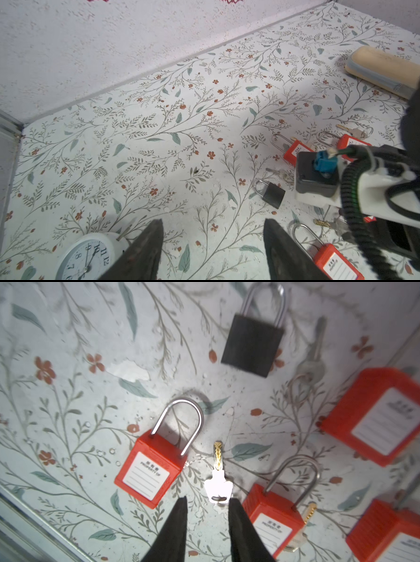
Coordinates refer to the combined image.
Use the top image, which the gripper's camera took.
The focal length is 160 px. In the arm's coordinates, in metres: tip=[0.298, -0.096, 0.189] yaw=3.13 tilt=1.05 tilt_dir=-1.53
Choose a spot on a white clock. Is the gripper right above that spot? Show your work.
White clock: pixel (85, 256)
Going straight down, the gripper lands at: (222, 240)
Error right in the picture ≈ -0.191 m
Error up in the picture ≈ -0.016 m
Picture right, in the arm's axes = (cos(yaw), sin(yaw)) = (cos(3.13), sin(3.13)) = (-1.000, 0.012)
Picture up, in the arm's axes = (-sin(yaw), cos(yaw)) = (-0.012, -1.000)
Move = error right × picture right + error up × picture up = -0.191 × (-1.000, 0.012) + (-0.016) × (-0.012, -1.000) = (0.191, 0.014) m
Goal = tip + move = (0.298, -0.096) + (0.191, 0.014) = (0.489, -0.082) m
Distance to move = √(0.191² + 0.014²) = 0.192 m
Lined up (within 0.02 m)? 0.192 ≥ 0.02, so no
